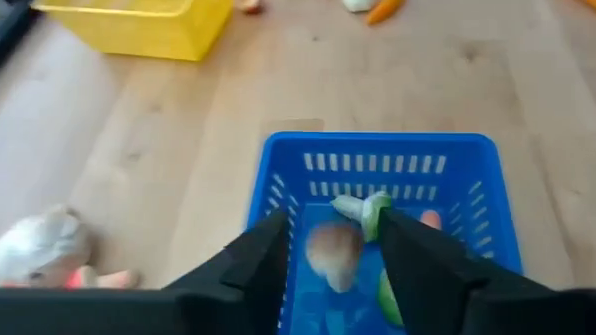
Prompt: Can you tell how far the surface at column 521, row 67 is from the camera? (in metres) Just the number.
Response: 0.241

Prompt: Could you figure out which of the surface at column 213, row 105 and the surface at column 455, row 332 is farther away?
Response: surface at column 213, row 105

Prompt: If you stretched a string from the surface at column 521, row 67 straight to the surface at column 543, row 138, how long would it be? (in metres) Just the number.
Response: 0.067

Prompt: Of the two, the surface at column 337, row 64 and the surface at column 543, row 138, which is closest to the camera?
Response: surface at column 543, row 138

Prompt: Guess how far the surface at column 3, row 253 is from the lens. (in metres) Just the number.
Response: 0.182

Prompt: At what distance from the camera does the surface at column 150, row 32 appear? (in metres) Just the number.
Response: 0.279

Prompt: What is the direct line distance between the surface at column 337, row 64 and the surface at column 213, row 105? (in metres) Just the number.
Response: 0.110

